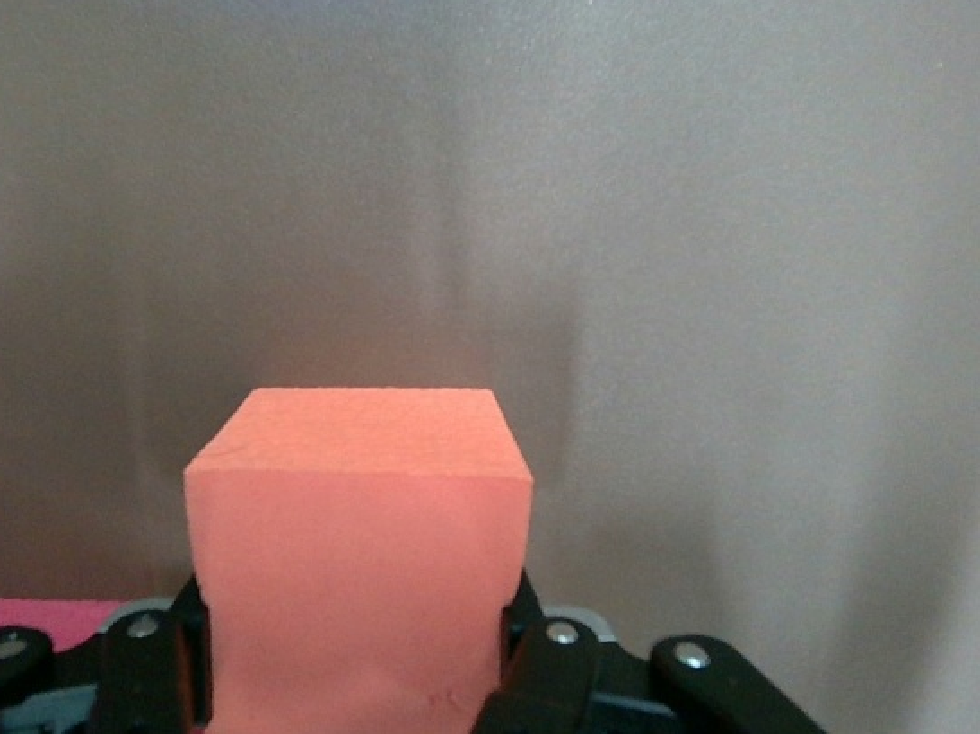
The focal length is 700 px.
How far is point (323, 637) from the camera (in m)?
0.120
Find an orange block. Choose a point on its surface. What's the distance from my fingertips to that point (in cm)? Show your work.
Where the fingertips would meet: pixel (367, 590), depth ≈ 16.4 cm
Orange block: pixel (359, 515), depth ≈ 11.6 cm
Forward = object depth − fingertip depth = 11.6 − 16.4 = -4.8 cm
Right of the fingertips ≈ 0.2 cm
Down from the fingertips ≈ -3.1 cm
Straight-line distance = √(forward² + right² + down²) = √((-4.8)² + 0.2² + (-3.1)²) = 5.7 cm
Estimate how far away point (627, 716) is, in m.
0.104
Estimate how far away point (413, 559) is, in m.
0.118
